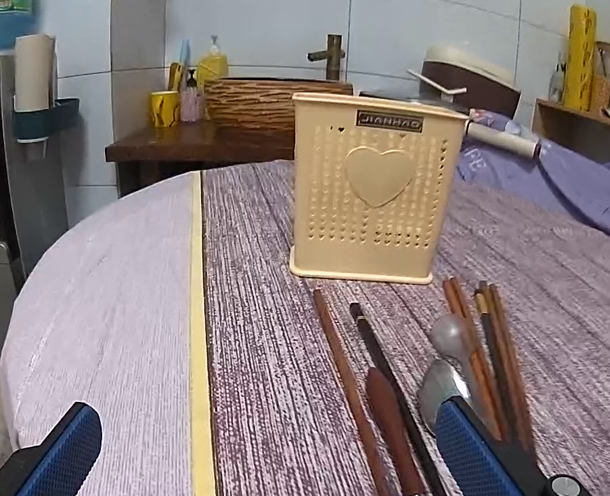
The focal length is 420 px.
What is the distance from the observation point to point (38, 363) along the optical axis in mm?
232

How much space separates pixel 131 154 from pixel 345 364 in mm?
823

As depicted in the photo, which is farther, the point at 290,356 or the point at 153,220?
the point at 153,220

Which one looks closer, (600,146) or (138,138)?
(138,138)

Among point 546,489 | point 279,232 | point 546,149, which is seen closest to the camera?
point 546,489

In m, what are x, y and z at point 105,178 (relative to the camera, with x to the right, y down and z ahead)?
(-0.516, -0.190, 0.987)

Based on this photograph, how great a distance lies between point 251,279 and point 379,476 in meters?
0.212

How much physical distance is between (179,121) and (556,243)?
106.5 centimetres

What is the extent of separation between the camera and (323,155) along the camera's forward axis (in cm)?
32.5

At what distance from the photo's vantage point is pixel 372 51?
1.231 metres

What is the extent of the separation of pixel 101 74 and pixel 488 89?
1.026 meters

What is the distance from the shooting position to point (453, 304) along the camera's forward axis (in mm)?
335

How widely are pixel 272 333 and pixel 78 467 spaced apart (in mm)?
213

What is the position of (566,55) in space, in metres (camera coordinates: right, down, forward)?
(0.973, -0.726, 1.193)

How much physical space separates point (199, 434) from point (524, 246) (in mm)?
453

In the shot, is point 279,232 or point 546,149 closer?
point 279,232

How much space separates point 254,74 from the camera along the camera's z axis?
1.261 meters

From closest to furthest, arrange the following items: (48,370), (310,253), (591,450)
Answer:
1. (591,450)
2. (48,370)
3. (310,253)

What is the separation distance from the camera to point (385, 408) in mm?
218

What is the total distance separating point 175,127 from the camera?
1127 millimetres

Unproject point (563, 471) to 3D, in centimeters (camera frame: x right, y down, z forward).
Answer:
(15.4, 12.3, 18.0)

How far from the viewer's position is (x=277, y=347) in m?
0.277

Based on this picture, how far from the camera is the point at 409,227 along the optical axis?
1.156ft
